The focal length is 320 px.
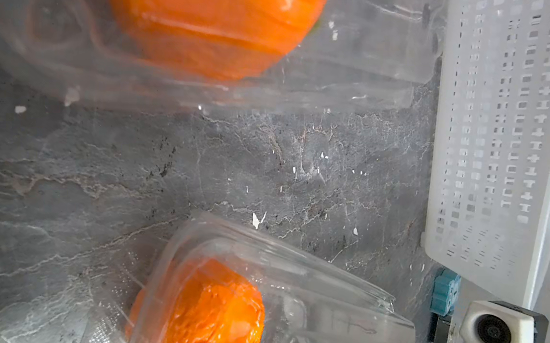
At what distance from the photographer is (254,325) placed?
12.7cm

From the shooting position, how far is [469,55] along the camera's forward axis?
35.1 cm

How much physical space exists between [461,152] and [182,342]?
34.4 centimetres

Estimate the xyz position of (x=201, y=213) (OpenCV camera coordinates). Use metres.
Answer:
(-0.037, 0.020, 0.155)

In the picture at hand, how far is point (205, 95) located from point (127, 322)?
0.333 feet

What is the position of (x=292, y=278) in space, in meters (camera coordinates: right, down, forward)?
(0.011, 0.069, 0.218)

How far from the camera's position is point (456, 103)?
0.366 meters

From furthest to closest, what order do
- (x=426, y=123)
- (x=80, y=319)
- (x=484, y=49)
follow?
(x=426, y=123) > (x=484, y=49) > (x=80, y=319)

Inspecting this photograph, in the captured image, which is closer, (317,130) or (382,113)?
(317,130)

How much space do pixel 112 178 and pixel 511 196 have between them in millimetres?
346

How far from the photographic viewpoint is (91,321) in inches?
4.56

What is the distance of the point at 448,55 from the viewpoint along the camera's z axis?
0.371m

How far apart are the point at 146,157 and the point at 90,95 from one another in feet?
0.099

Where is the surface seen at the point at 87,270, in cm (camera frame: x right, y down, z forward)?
(-7.3, 3.6, 11.4)

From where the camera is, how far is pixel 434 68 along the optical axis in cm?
36.8

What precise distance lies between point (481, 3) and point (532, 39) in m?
0.057

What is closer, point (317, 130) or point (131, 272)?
point (131, 272)

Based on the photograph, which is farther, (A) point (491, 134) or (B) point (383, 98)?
(A) point (491, 134)

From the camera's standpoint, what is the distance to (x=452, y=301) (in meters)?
0.494

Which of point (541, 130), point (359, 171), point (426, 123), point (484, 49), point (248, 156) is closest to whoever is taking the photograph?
point (248, 156)

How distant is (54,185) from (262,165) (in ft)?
0.352

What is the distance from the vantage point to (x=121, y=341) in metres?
0.126

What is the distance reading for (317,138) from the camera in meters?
0.224
